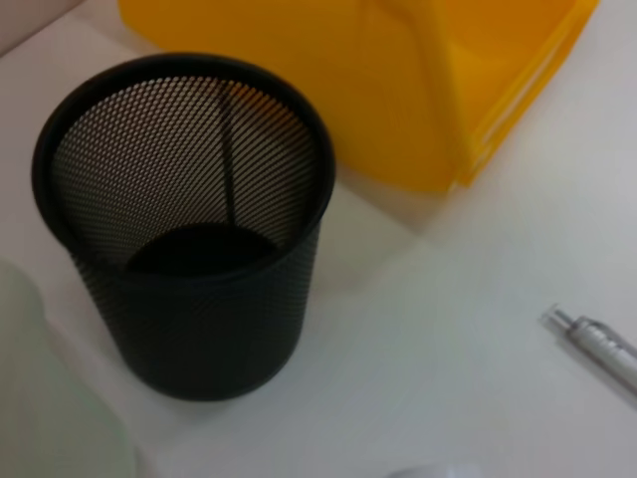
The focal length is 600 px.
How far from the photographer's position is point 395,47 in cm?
21.9

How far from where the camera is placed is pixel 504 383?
25.2 cm

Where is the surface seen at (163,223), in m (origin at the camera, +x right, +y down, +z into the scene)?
(-0.063, -0.008, 0.257)

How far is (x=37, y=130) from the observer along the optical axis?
299mm

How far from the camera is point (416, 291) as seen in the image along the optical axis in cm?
27.1

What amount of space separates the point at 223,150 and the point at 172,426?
4.20 inches

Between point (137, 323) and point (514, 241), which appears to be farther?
point (514, 241)

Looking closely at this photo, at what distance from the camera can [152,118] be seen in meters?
0.205

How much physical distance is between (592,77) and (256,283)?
0.278 metres

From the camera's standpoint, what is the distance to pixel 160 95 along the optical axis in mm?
199

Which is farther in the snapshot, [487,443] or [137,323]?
[487,443]

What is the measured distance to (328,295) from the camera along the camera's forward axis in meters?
0.267

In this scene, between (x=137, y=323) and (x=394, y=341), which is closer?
(x=137, y=323)

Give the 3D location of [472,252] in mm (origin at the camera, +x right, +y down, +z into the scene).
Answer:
(75, 5, 285)

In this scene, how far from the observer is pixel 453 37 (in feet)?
1.117

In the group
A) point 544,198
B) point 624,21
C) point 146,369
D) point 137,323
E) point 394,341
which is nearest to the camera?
point 137,323

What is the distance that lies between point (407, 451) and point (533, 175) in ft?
0.518

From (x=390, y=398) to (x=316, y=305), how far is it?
0.050 meters

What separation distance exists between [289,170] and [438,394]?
4.35 inches

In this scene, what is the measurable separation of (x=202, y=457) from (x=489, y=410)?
0.114 meters

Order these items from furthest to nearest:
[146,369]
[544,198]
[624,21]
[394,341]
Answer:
1. [624,21]
2. [544,198]
3. [394,341]
4. [146,369]

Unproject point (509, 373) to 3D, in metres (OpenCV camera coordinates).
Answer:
(0.082, 0.055, 0.255)

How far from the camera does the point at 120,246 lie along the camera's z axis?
0.241 meters
